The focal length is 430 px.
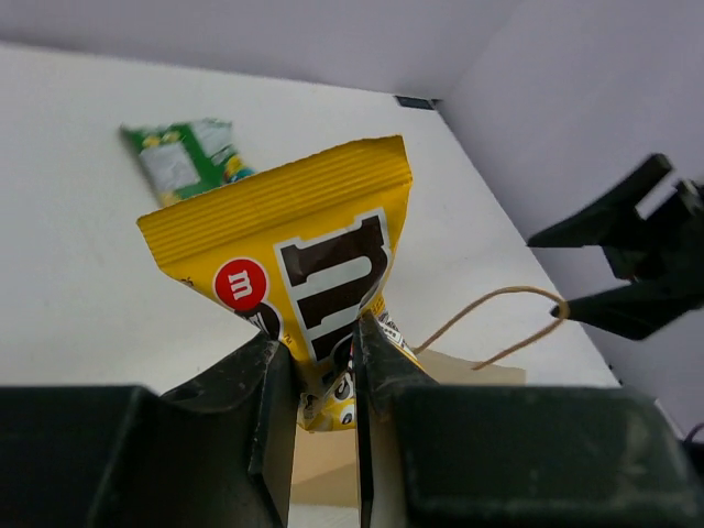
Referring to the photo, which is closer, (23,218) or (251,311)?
(251,311)

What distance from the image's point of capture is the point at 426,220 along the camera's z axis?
71.9 cm

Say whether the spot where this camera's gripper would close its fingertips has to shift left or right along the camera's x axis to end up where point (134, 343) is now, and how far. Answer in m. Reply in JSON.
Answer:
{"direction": "left", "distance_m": 0.192}

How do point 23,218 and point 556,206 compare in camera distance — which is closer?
point 23,218

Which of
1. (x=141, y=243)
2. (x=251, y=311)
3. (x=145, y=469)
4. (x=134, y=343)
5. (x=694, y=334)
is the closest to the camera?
(x=145, y=469)

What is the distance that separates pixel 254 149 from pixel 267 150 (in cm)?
2.0

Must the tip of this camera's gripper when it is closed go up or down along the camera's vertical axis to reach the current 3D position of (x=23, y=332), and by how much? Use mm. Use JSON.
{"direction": "down", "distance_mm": 39}

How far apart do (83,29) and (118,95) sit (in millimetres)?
99

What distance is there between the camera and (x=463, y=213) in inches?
30.79

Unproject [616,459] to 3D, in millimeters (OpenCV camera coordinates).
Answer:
(20, 14, 31)

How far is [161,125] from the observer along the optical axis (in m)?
0.553

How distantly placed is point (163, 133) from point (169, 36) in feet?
0.618

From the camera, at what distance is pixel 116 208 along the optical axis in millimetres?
466

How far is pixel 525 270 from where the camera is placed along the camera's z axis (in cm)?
78.6

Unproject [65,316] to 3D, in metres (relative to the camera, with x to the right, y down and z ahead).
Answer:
(-0.253, 0.044, 0.389)

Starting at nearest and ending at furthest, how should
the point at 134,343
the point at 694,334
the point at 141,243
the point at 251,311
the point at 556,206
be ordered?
the point at 251,311 → the point at 134,343 → the point at 141,243 → the point at 694,334 → the point at 556,206

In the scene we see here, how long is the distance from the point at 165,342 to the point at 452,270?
0.442 metres

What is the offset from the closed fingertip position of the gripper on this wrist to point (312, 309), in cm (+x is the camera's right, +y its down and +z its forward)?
(-0.3, -0.6, -3.7)

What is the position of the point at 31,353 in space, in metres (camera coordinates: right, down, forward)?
(-0.265, 0.072, 0.362)

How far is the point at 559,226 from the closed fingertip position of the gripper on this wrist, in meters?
0.313

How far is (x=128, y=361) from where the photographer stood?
1.296 feet

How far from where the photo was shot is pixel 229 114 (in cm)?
62.3

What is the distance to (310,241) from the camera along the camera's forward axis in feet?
0.341

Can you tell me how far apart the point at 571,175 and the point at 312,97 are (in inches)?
19.84

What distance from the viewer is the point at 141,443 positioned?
32 mm

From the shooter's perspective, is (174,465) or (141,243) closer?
(174,465)

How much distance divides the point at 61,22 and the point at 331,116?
0.395 meters
